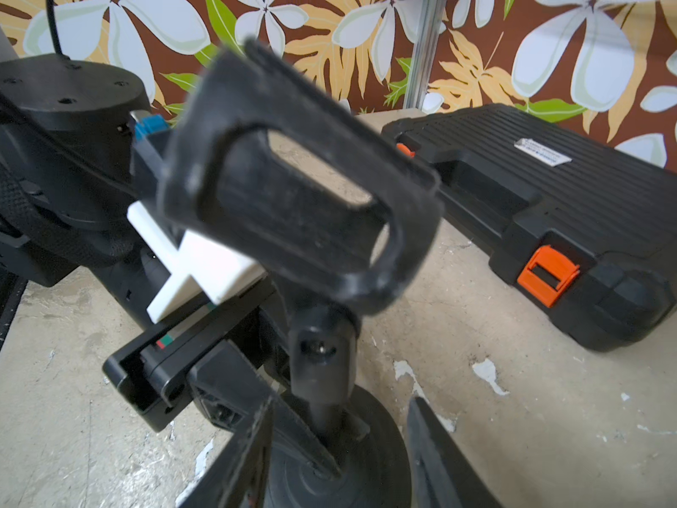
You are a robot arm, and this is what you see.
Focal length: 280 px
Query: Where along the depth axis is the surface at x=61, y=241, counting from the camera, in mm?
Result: 146 millimeters
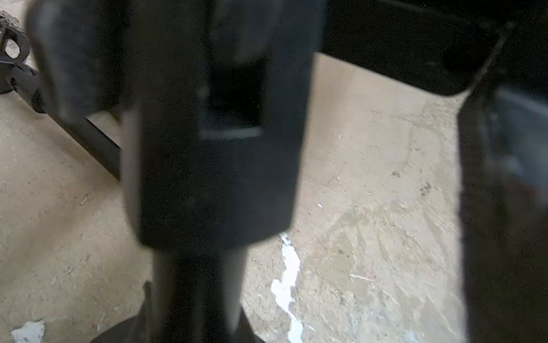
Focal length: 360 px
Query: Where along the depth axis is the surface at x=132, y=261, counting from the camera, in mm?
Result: 188 millimeters
